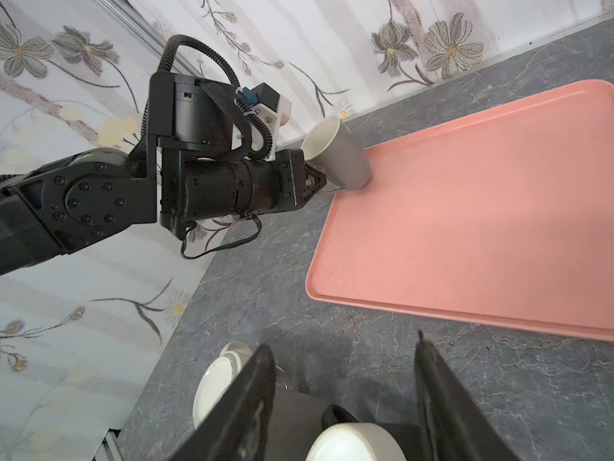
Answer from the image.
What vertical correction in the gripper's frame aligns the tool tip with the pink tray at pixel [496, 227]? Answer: 0.079 m down
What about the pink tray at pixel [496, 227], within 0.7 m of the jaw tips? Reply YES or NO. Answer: YES
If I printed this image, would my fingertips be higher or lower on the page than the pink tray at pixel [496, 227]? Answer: lower
